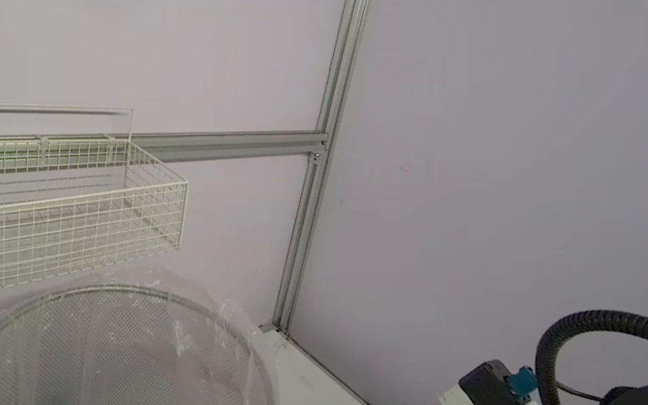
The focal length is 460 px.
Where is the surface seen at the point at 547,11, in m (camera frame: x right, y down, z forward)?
(0.278, -0.239, 0.721)

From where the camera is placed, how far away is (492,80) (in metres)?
0.770

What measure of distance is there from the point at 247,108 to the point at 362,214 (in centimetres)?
29.8

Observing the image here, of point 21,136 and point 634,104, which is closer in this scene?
point 21,136

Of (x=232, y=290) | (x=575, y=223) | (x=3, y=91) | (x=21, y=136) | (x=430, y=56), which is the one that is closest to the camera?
(x=3, y=91)

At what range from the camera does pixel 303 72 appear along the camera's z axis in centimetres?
83.6

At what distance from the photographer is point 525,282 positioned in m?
0.778

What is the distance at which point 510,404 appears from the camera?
0.368m

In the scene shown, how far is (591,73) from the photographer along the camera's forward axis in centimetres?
70.5

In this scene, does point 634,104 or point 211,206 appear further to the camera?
point 211,206

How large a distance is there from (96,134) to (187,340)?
28.0 centimetres

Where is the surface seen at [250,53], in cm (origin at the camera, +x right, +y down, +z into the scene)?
(-12.0, -21.9, 72.3)

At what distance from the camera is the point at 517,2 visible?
0.739 metres

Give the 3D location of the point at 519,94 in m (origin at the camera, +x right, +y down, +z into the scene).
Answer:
(0.254, -0.143, 0.752)

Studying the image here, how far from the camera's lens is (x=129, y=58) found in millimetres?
558

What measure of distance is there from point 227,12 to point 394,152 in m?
0.374

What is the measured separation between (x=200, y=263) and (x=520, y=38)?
578 millimetres

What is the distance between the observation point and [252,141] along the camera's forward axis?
0.780 metres

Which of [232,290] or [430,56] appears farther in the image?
[232,290]

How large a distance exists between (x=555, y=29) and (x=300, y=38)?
34.6 cm

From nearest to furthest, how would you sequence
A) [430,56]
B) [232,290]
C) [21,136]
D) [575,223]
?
[21,136]
[575,223]
[430,56]
[232,290]

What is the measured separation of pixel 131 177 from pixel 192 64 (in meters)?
0.177

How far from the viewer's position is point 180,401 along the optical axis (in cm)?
48.7
